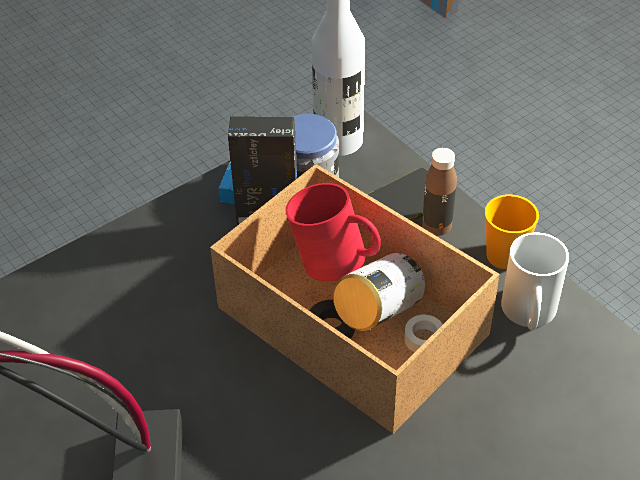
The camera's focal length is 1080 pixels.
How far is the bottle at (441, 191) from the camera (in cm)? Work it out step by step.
Physical size: about 4.1 cm
Edges: (425, 190), (455, 193)
Apparent size = sqrt((455 - 425)^2 + (193 - 190)^2) = 30 px
Distance = focal length * physical size / apparent size = 1080 * 4.1 / 30 = 147.6 cm
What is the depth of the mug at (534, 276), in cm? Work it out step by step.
Physical size: about 12.3 cm
Edges: (523, 325), (544, 233)
Apparent size = sqrt((544 - 523)^2 + (325 - 233)^2) = 94 px
Distance = focal length * physical size / apparent size = 1080 * 12.3 / 94 = 141.3 cm
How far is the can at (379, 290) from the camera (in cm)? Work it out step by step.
Physical size: about 12.5 cm
Edges: (337, 312), (421, 270)
Apparent size = sqrt((421 - 337)^2 + (312 - 270)^2) = 94 px
Distance = focal length * physical size / apparent size = 1080 * 12.5 / 94 = 143.6 cm
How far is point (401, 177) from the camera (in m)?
1.594
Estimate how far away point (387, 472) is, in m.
1.270
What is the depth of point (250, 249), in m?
1.422
